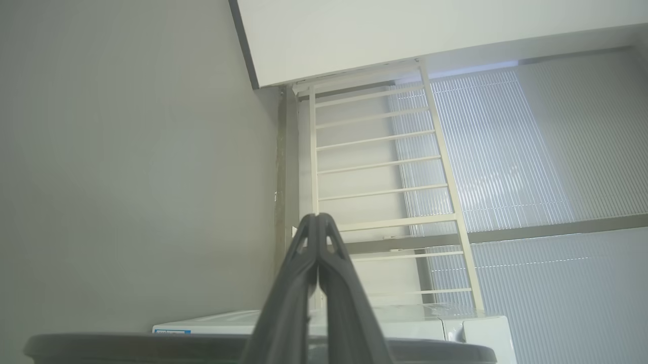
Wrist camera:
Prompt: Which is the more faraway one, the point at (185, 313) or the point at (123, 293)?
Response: The point at (185, 313)

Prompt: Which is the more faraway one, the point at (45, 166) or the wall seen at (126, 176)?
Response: The wall seen at (126, 176)

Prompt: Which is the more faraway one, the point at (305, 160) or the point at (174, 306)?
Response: The point at (305, 160)

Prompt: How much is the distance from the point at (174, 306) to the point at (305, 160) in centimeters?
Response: 104.6 cm

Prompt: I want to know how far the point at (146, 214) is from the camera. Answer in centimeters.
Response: 62.1 cm

